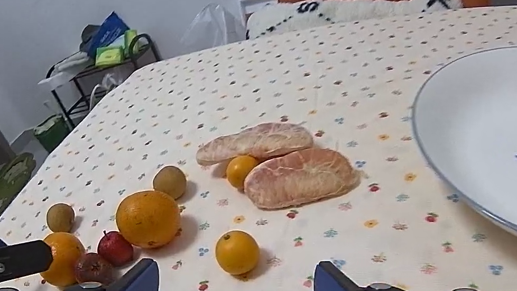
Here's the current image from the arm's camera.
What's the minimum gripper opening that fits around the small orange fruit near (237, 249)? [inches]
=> Around 1.0 inches
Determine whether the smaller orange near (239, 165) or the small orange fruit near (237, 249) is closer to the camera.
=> The small orange fruit
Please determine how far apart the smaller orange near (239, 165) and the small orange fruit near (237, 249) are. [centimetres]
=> Around 7.7 centimetres
